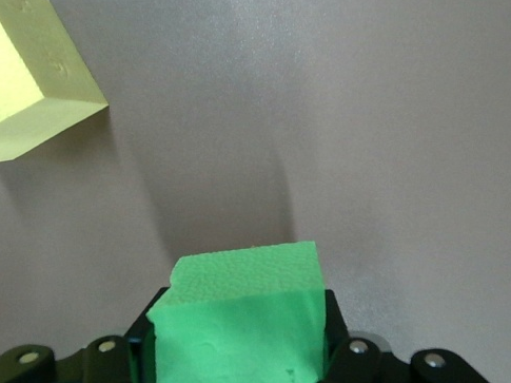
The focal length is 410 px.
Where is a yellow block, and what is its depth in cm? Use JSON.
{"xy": [13, 82], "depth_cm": 15.0}
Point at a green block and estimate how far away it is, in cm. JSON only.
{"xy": [238, 320], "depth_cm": 12.5}
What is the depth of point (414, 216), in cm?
22.2
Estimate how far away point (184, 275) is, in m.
0.14
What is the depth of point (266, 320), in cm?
12.6
